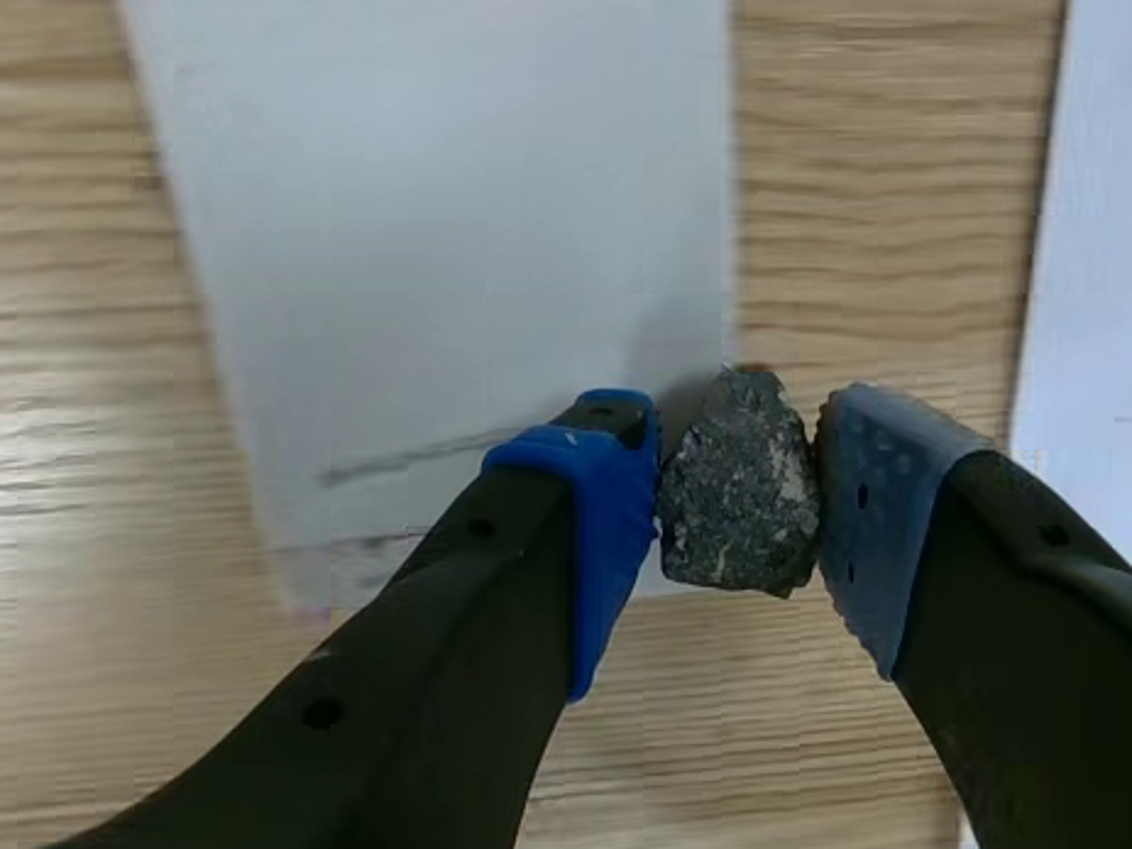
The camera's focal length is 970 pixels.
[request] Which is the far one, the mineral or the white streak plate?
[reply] the mineral
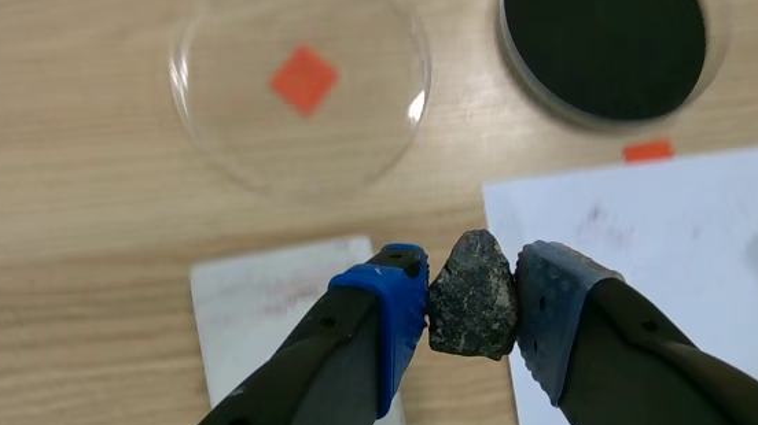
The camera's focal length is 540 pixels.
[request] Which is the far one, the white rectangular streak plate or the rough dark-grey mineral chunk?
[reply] the white rectangular streak plate
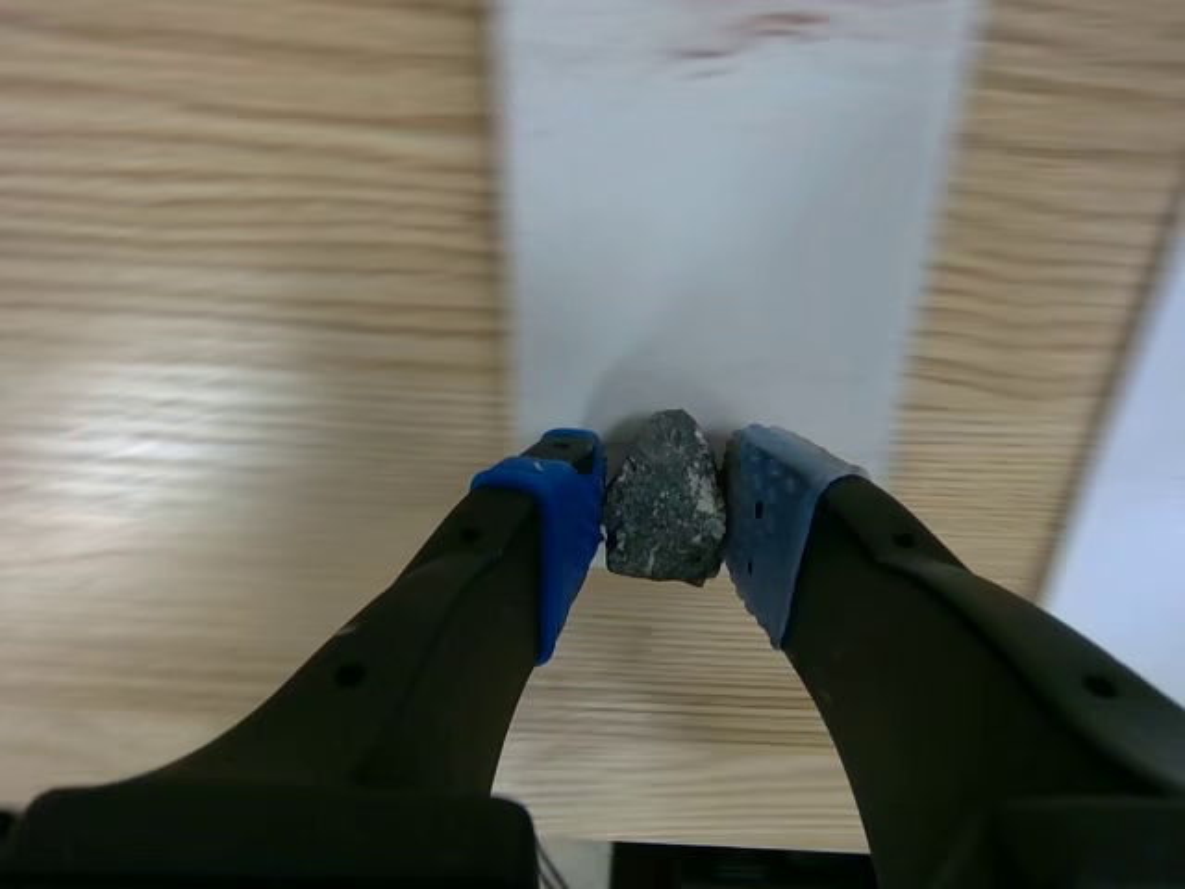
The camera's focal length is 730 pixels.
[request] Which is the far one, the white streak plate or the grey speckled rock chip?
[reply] the grey speckled rock chip
